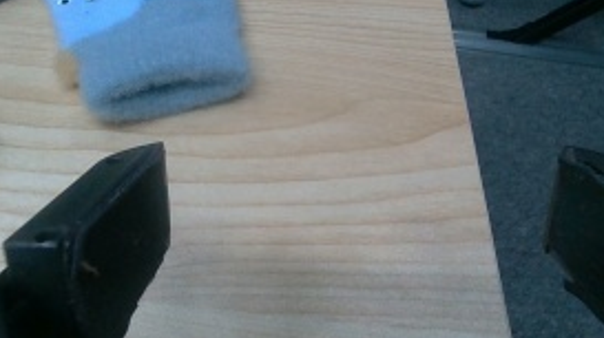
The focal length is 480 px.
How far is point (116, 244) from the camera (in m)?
0.07
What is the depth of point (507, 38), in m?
1.29
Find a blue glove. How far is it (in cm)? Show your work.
Position in the image: (144, 7)
Edge pixels: (57, 38), (237, 14)
Apparent size = √((237 − 57)² + (38 − 14)²) = 182 px
True size ≈ 6.9 cm
Distance = focal length × true size / apparent size = 480 × 6.9 / 182 = 18.2 cm
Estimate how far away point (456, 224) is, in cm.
14.3
